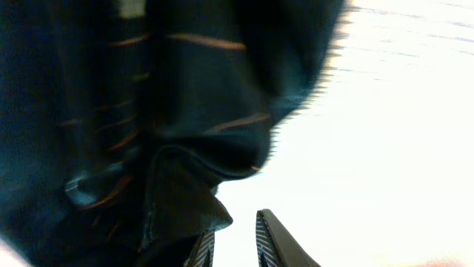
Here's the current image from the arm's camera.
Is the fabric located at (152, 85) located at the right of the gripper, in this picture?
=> no
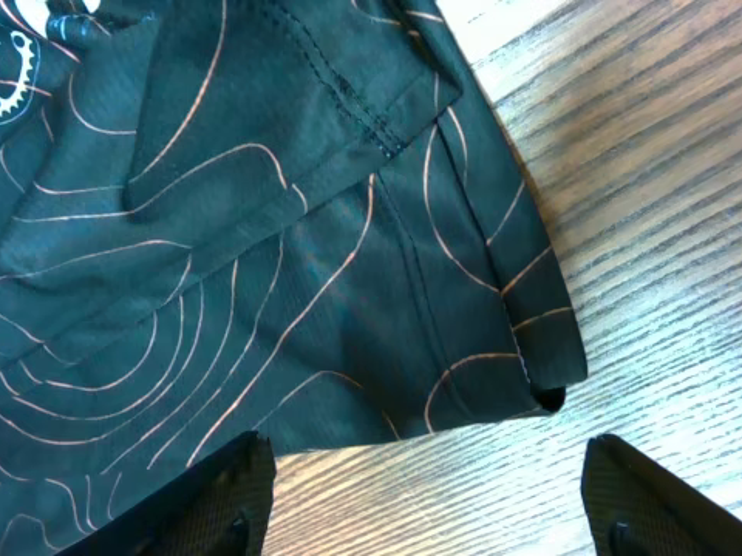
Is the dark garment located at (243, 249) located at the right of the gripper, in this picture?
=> no
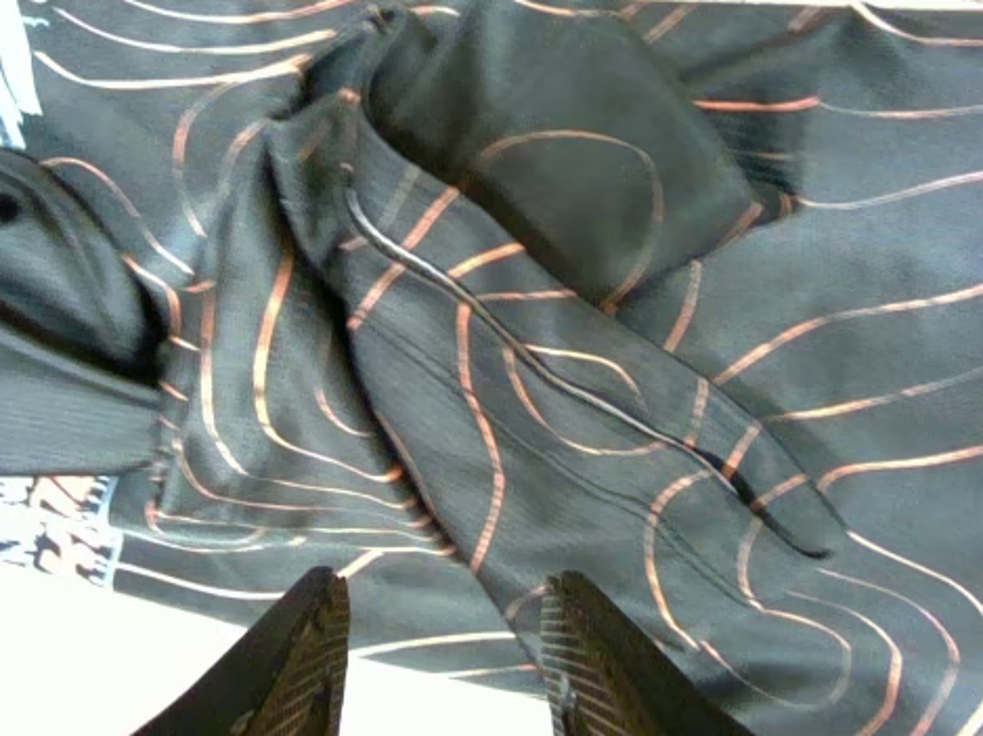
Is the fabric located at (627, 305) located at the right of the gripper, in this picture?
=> yes
